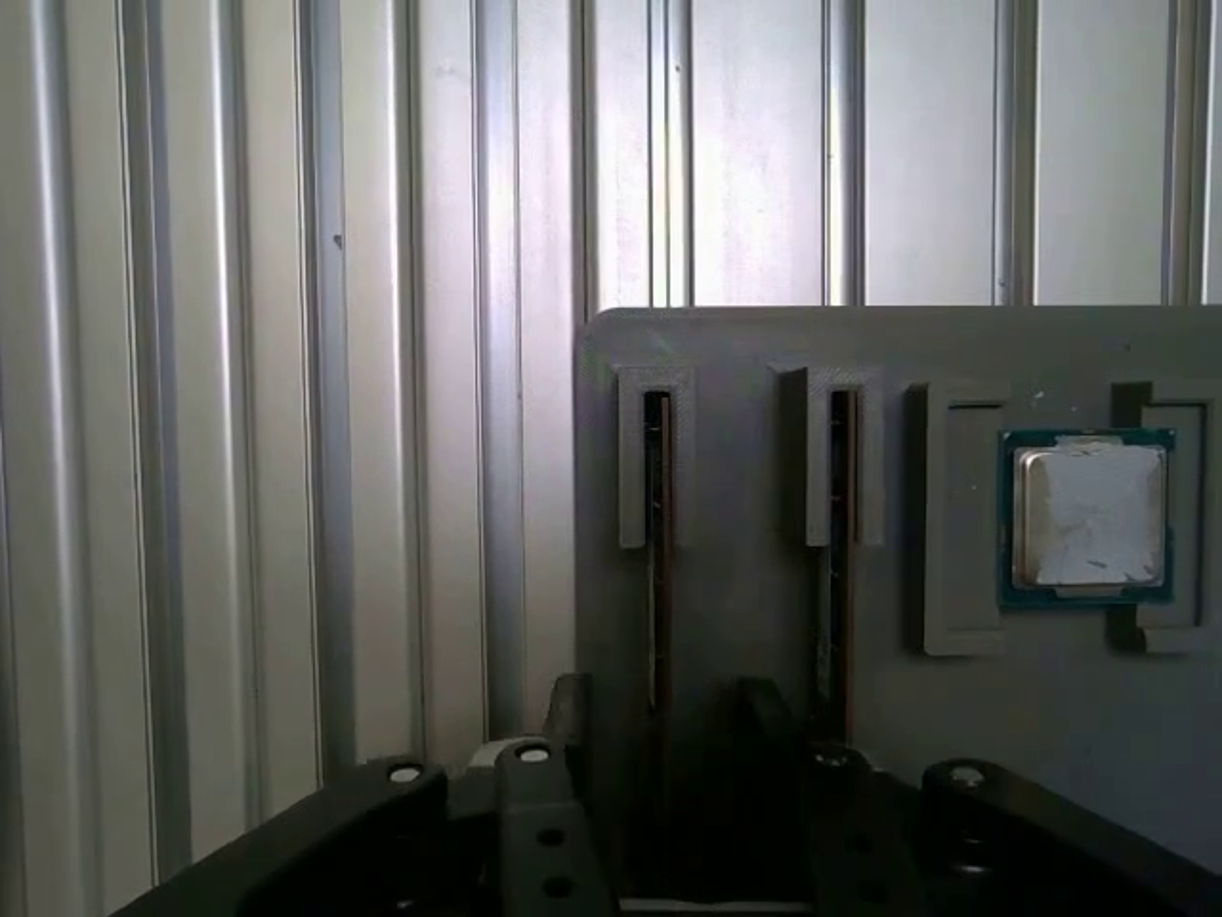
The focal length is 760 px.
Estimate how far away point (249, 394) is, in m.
0.173
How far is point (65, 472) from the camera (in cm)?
17.4
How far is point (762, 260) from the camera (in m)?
0.171
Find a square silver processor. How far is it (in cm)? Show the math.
Pixel: (1089, 491)
Opposite edges: (1089, 438), (1089, 593)
Size in the image = 593 - 438 = 155 px
Physical size ≈ 3.3 cm
Distance = focal length · physical size / size in the image = 760 · 3.3 / 155 = 16.2 cm
